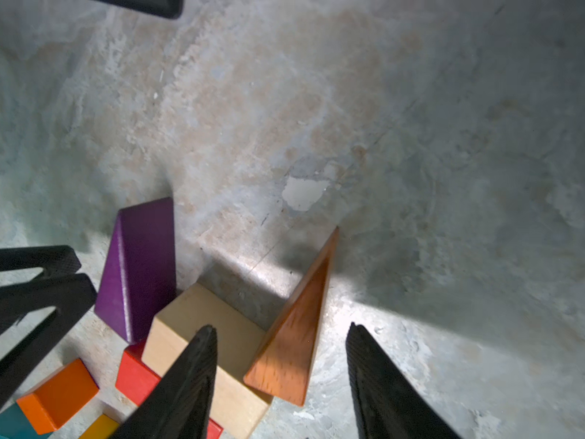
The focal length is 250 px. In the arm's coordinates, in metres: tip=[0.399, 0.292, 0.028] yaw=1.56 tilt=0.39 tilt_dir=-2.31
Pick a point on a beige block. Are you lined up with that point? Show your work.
Beige block: at (239, 404)
Where the gripper would land: (279, 357)
Error right in the picture ≈ -0.015 m
Error up in the picture ≈ -0.020 m
Picture right, in the arm's axes = (cos(yaw), sin(yaw)) = (cos(1.56), sin(1.56)) = (0.011, 1.000)
Picture up, in the arm's axes = (-sin(yaw), cos(yaw)) = (-1.000, 0.011)
Move = error right × picture right + error up × picture up = -0.015 × (0.011, 1.000) + (-0.020) × (-1.000, 0.011) = (0.020, -0.015) m
New position = tip + move = (0.399, 0.292) + (0.020, -0.015) = (0.419, 0.277) m
Length of the move = √(0.020² + (-0.015)²) = 0.025 m
Lined up (within 0.02 m)? 0.025 ≥ 0.02, so no
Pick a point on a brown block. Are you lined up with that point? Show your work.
Brown block: at (278, 374)
Where the gripper would land: (279, 357)
Error right in the picture ≈ 0.000 m
Error up in the picture ≈ -0.007 m
Picture right, in the arm's axes = (cos(yaw), sin(yaw)) = (cos(1.56), sin(1.56)) = (0.011, 1.000)
Picture up, in the arm's axes = (-sin(yaw), cos(yaw)) = (-1.000, 0.011)
Move = error right × picture right + error up × picture up = 0.000 × (0.011, 1.000) + (-0.007) × (-1.000, 0.011) = (0.007, 0.000) m
New position = tip + move = (0.399, 0.292) + (0.007, 0.000) = (0.406, 0.292) m
Length of the move = √(0.007² + 0.000²) = 0.007 m
Lined up (within 0.02 m)? 0.007 < 0.02, so yes
